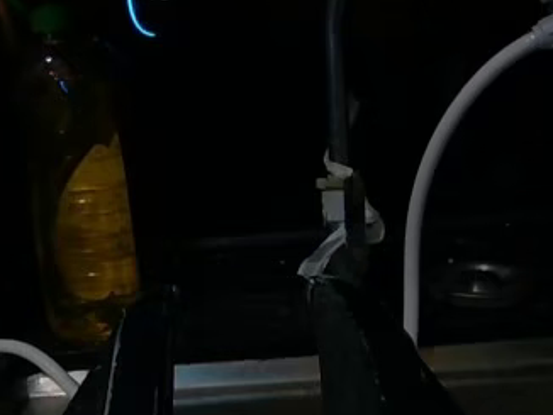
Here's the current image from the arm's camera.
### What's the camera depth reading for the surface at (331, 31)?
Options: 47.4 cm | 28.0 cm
47.4 cm

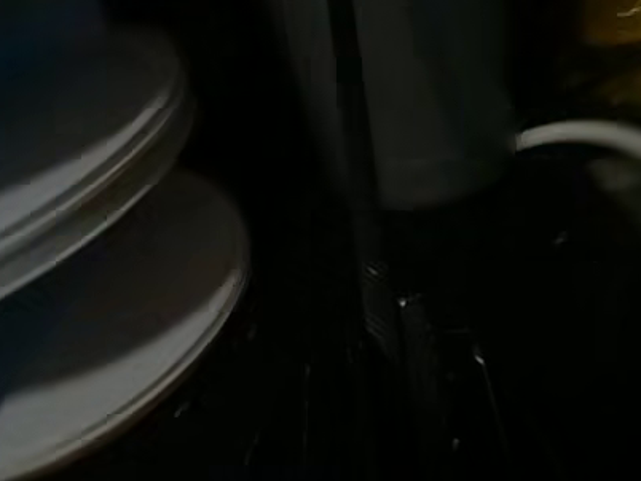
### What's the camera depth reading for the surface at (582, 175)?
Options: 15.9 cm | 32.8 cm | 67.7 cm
32.8 cm

